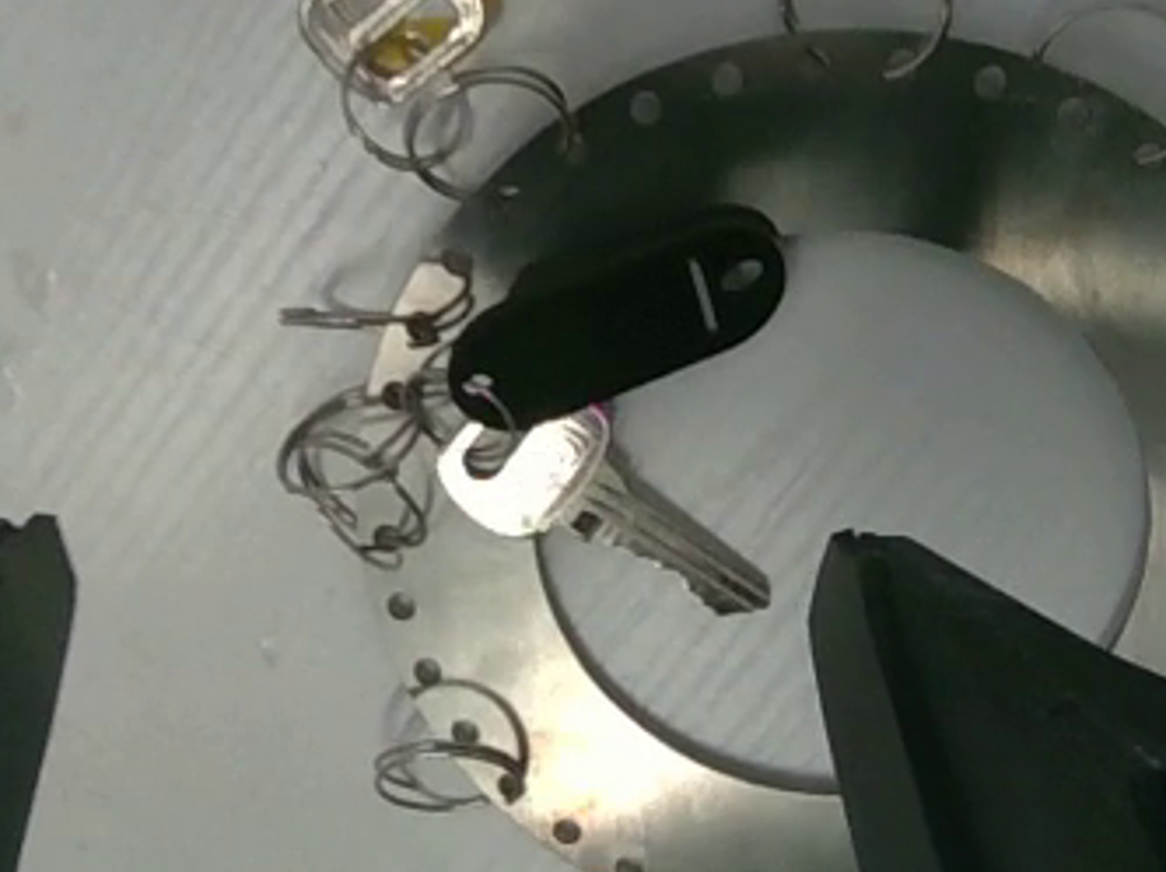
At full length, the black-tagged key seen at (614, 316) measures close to 1.9 in.
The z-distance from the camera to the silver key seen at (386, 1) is 8.3 in.
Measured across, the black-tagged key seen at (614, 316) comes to 0.8 in.
